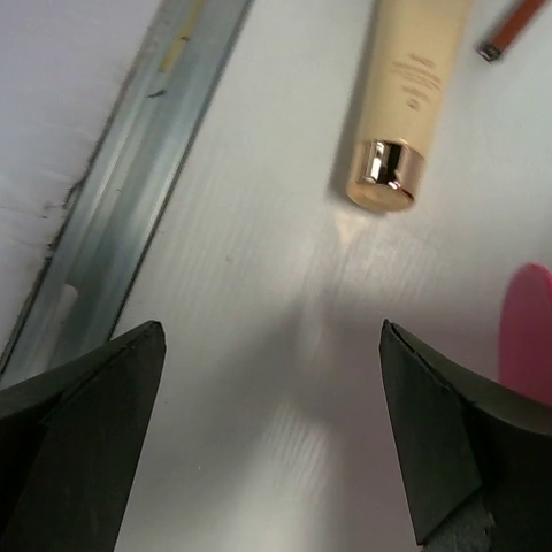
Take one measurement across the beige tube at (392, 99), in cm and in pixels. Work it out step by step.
Real size ~ 3.5 cm
Edge pixels: (365, 95), (438, 108)
Size in the image = sqrt((438 - 365)**2 + (108 - 95)**2) = 74 px
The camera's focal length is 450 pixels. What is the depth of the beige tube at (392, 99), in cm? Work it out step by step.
Distance = focal length * real size / size in the image = 450 * 3.5 / 74 = 21.3 cm
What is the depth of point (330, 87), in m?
0.228
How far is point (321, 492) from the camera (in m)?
0.221
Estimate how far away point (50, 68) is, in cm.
21.1
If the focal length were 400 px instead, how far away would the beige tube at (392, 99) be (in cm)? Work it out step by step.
Distance = focal length * real size / size in the image = 400 * 3.5 / 74 = 18.9 cm
